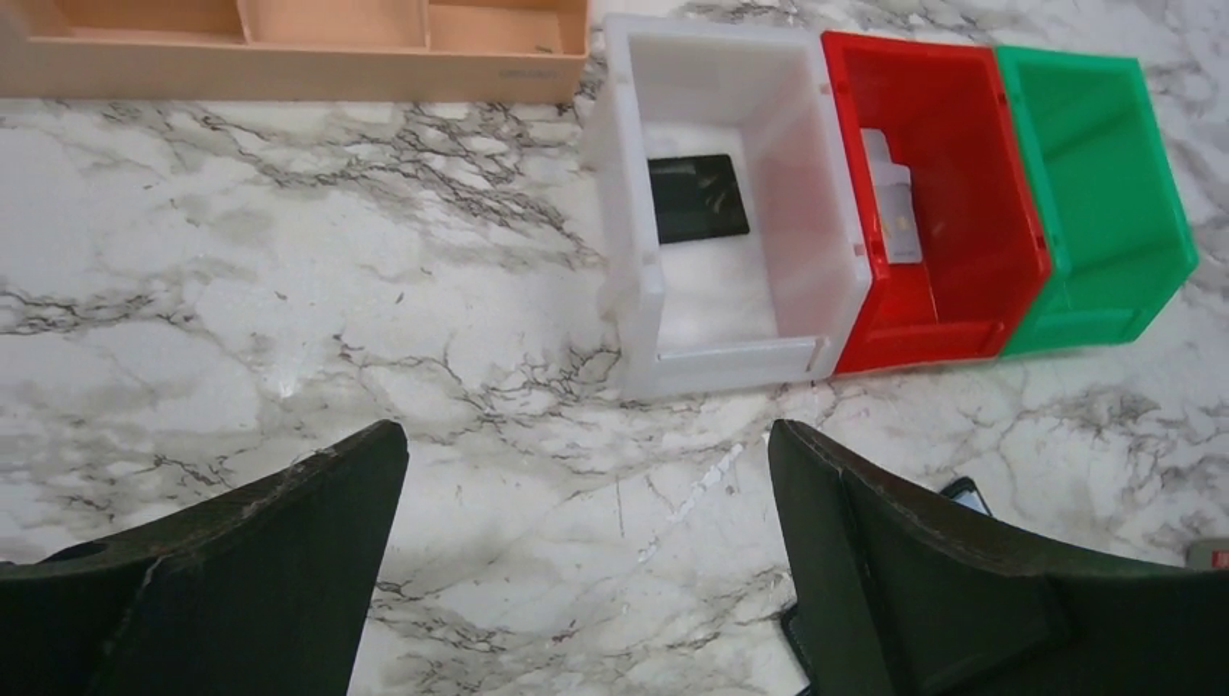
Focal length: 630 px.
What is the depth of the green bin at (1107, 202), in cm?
39.7
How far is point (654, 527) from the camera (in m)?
0.334
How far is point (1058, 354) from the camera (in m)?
0.438
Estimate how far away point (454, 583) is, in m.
0.301
